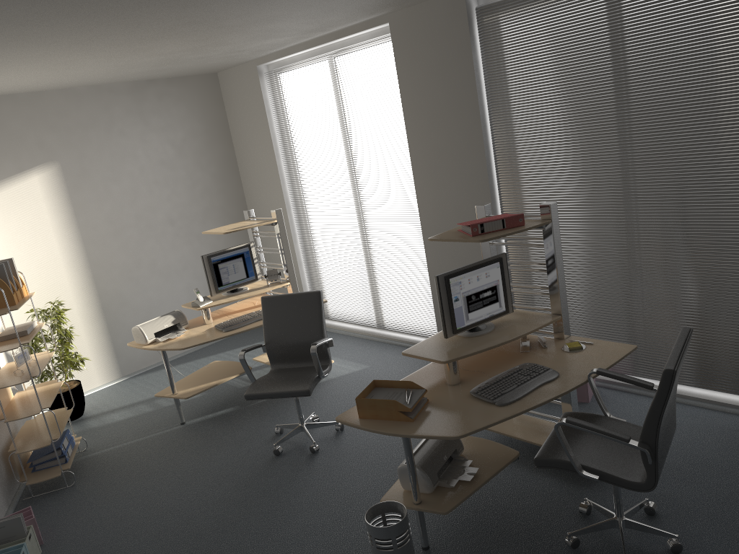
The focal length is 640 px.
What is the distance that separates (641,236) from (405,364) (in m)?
2.39

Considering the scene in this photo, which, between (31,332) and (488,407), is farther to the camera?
(31,332)

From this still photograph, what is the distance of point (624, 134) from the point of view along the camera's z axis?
4179mm

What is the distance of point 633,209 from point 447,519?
236 centimetres

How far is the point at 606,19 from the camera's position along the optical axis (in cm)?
404

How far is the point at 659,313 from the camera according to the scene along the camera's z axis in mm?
4359

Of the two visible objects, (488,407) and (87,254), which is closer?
(488,407)

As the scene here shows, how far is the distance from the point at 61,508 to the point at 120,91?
13.6ft

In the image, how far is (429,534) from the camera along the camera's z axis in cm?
347

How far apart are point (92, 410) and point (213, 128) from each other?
3326mm

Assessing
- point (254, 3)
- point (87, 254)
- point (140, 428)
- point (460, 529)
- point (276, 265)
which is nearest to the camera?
point (460, 529)

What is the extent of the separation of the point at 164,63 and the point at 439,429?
172 inches

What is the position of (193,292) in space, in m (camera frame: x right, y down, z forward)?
(-2.01, 0.18, 7.28)

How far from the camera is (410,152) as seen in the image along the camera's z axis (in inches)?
216

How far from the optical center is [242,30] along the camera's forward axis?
15.5ft

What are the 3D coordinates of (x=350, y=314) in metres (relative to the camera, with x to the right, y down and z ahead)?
(-0.21, 0.40, 6.93)

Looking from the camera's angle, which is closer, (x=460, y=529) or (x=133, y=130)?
(x=460, y=529)

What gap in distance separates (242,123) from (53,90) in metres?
1.94

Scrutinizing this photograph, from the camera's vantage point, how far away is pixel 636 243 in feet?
14.2

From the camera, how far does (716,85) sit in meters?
3.71

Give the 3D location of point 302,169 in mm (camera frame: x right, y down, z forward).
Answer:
(-728, -1169, 6978)

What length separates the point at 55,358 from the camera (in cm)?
580

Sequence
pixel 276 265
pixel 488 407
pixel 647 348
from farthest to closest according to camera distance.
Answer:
pixel 276 265
pixel 647 348
pixel 488 407
